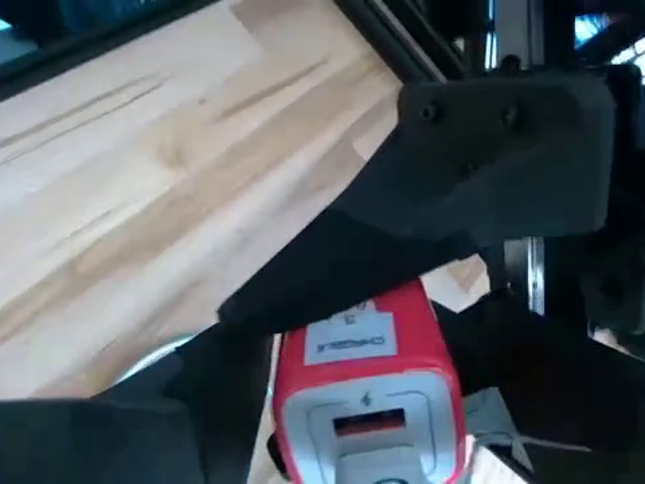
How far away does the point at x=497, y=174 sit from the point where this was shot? 3 inches
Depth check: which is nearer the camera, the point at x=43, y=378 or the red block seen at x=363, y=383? the red block seen at x=363, y=383
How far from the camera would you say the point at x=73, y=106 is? 11 inches
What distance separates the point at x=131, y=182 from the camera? 11 inches
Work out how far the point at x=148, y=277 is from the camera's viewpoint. 11 inches
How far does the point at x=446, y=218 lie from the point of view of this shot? 3 inches
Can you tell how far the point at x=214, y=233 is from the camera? 12 inches
